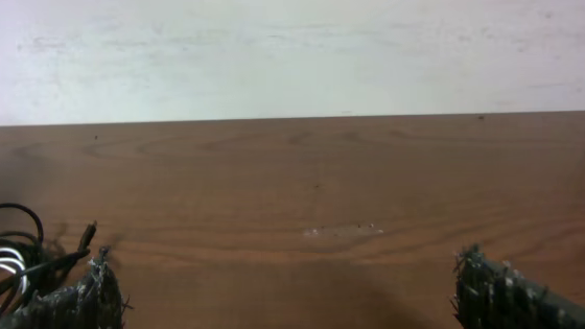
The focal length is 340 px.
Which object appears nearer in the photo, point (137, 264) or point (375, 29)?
point (137, 264)

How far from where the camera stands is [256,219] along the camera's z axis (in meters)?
0.38

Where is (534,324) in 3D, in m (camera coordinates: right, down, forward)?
(0.047, 0.031, 0.066)

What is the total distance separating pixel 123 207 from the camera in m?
0.40

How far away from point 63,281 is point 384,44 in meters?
0.53

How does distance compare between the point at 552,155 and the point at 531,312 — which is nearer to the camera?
the point at 531,312

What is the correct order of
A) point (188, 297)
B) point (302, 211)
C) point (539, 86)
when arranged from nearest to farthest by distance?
point (188, 297), point (302, 211), point (539, 86)

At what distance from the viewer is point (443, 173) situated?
1.477 feet

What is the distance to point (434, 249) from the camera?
13.19 inches

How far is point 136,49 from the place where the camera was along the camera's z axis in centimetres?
54.1

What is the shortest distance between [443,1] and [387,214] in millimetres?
355

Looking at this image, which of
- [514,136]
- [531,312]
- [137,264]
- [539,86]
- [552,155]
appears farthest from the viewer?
[539,86]

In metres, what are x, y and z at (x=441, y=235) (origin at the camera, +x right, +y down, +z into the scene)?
(0.152, 0.073, 0.351)

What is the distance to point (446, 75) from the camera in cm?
57.9

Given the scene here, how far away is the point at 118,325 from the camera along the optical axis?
0.305ft

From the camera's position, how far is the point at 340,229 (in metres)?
0.36

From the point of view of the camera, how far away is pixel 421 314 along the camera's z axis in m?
0.27

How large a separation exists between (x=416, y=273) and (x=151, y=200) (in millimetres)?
309

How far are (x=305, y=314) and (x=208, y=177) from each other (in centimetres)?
24.3

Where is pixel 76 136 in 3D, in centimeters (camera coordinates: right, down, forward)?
(-37.6, -4.9, 57.3)

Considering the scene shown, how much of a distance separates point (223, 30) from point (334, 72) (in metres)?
0.19

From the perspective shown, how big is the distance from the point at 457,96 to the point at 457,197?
265 mm

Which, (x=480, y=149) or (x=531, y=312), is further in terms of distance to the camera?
(x=480, y=149)
